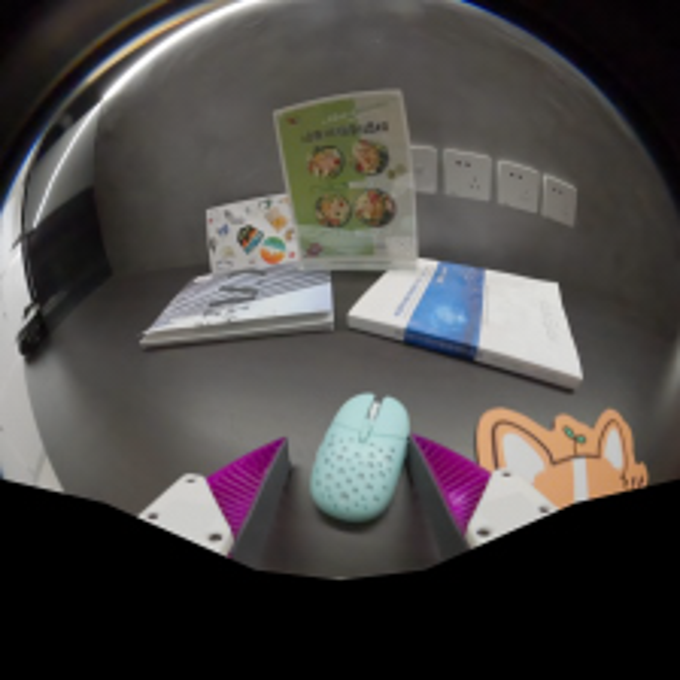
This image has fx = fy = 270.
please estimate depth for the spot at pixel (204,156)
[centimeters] Roughly 43.6 cm from the viewpoint.
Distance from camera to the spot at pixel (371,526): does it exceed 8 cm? Yes
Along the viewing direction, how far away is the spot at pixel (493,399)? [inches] It's roughly 8.8 in from the lens.
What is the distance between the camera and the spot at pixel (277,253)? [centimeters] That's 50.3 cm.
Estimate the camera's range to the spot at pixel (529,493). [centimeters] It's about 6.5 cm away.
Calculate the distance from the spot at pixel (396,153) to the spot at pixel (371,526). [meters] About 0.443 m.
